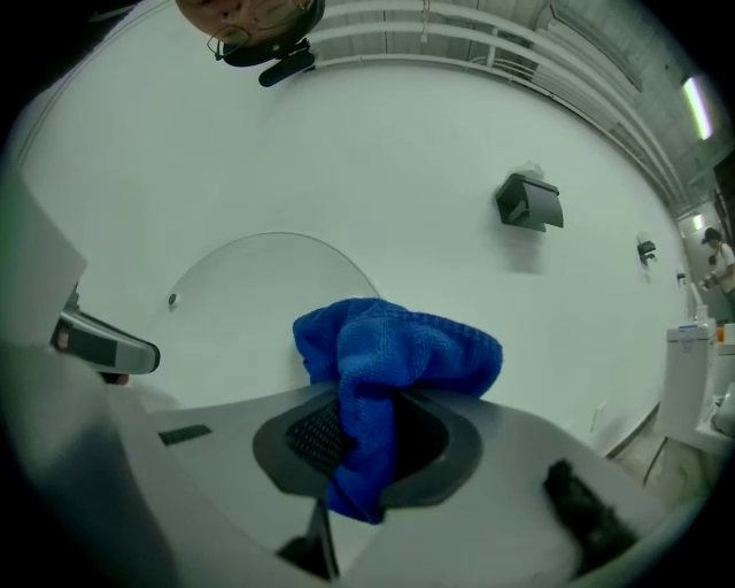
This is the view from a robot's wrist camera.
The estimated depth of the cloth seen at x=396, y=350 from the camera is 8.0 cm.
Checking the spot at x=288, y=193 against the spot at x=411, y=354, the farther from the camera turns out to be the spot at x=288, y=193.
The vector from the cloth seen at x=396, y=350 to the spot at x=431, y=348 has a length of 1.7 cm.
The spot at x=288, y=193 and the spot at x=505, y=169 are 73.9 cm apart.
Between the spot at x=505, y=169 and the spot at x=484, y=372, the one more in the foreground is the spot at x=484, y=372.
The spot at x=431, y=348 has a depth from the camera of 7.8 cm.
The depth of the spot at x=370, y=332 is 9.0 cm.
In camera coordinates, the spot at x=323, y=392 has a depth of 8.1 cm.
